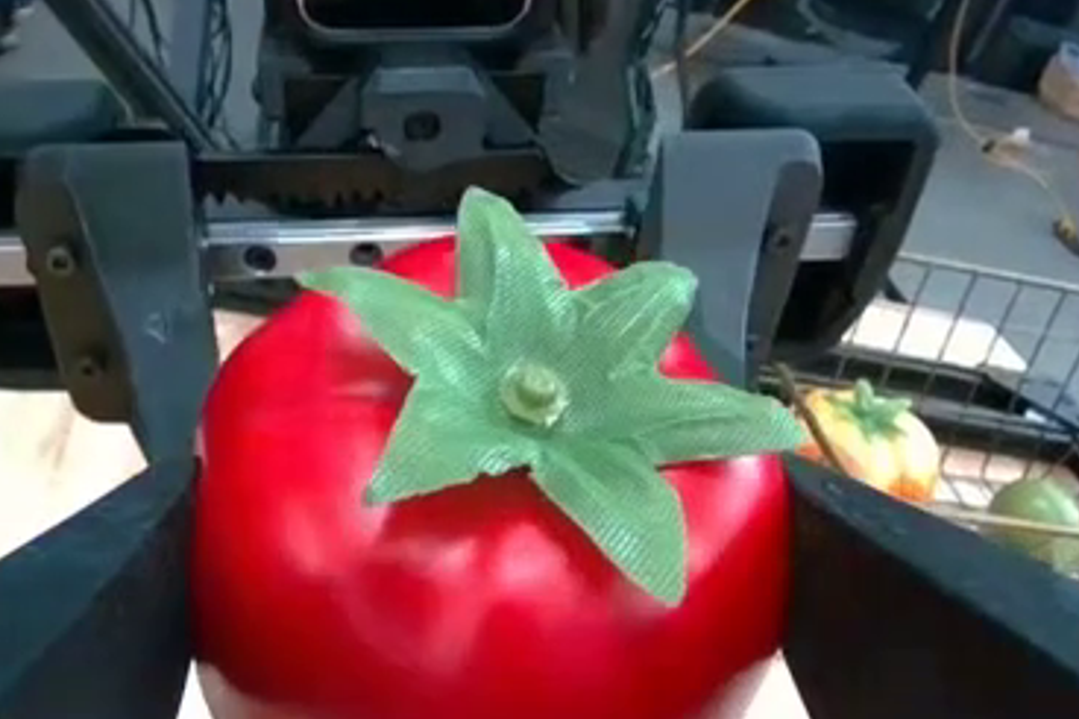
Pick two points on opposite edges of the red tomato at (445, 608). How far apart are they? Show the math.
Real size ≈ 5.5 cm
Endpoints: (197, 519), (741, 714)
Size in pixels = √((741 − 197)² + (714 − 519)²) = 578 px
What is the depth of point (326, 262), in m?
0.177
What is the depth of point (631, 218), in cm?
17.7
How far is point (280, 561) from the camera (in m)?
0.084
